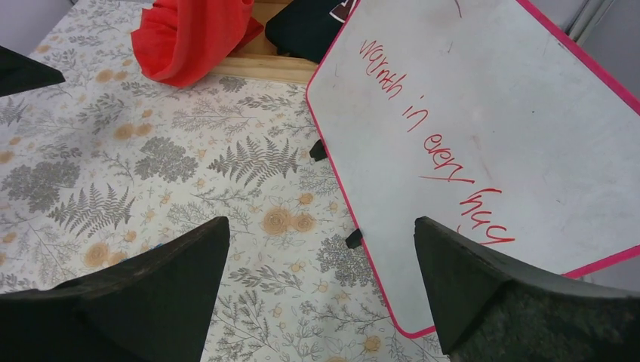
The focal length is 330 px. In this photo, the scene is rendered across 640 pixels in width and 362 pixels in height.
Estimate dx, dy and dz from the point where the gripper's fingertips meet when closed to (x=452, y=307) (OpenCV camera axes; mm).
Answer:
(43, 23, -43)

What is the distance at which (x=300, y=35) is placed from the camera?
1.793 feet

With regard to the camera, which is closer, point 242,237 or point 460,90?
point 460,90

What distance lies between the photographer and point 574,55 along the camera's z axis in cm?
24.4

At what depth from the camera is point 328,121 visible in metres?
0.511

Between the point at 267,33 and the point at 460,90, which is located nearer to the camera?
the point at 460,90

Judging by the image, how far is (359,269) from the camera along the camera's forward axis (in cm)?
44.7

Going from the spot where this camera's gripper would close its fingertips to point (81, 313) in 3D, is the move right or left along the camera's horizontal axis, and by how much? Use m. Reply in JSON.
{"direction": "left", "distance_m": 0.043}

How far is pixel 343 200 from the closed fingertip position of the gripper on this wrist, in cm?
34.8

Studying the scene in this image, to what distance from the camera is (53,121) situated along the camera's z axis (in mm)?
652

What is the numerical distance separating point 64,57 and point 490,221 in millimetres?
929

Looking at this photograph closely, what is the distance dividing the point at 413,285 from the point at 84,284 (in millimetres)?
340

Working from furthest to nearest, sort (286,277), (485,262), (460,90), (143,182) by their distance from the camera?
(143,182) > (286,277) > (460,90) > (485,262)

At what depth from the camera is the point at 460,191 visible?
0.320 metres

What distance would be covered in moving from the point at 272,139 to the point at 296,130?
43mm

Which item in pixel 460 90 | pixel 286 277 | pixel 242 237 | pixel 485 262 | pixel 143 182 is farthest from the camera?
pixel 143 182

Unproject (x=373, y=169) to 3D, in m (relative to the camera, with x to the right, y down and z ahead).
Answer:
(0.066, -0.020, 0.423)

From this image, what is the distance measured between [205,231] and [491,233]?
10.29 inches

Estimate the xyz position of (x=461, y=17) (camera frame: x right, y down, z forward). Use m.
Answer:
(0.138, -0.167, 0.324)

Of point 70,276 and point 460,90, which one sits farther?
point 70,276

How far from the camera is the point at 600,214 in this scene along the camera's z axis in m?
0.229

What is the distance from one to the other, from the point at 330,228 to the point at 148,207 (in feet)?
0.995

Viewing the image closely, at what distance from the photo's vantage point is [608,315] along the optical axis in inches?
1.89

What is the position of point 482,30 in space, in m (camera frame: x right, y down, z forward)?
(0.150, -0.145, 0.305)

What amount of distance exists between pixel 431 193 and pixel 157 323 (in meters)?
0.308

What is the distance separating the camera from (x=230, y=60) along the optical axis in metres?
0.613

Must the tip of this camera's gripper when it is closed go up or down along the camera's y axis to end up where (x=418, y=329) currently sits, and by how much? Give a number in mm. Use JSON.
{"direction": "down", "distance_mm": 141}
